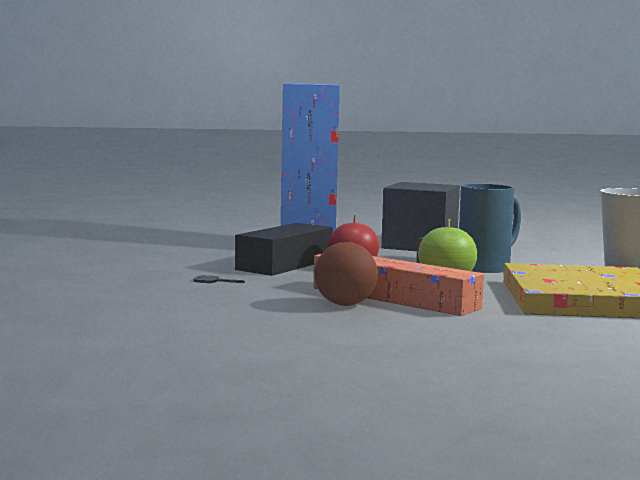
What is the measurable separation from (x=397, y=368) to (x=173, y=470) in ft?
0.877

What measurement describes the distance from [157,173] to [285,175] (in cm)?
112.1

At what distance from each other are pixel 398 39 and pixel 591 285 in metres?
3.658

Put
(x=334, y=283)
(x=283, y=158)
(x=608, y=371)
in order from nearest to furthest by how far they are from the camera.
(x=608, y=371)
(x=334, y=283)
(x=283, y=158)

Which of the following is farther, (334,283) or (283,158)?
(283,158)

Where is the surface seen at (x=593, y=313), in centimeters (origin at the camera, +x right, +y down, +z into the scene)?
(28.1, 7.5, 99.1)

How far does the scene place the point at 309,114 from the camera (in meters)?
1.279

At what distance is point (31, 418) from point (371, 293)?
1.527ft

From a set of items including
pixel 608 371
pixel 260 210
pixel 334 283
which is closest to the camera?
pixel 608 371

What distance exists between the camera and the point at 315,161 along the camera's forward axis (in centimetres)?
128.9

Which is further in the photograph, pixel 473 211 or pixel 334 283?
pixel 473 211

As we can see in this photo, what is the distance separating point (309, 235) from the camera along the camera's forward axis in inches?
47.99

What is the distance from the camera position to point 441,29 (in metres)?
4.584

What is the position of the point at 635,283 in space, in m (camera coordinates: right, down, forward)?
(0.343, 0.047, 1.050)

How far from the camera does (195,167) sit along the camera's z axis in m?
2.535

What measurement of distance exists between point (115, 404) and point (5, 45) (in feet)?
12.698

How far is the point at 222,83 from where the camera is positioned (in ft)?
14.549

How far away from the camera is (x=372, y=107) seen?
15.040 feet

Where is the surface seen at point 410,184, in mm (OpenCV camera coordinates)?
(132, -81, 1404)

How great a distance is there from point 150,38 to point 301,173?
127.67 inches

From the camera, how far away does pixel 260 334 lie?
2.931ft

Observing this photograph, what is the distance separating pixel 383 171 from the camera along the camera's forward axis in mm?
2549
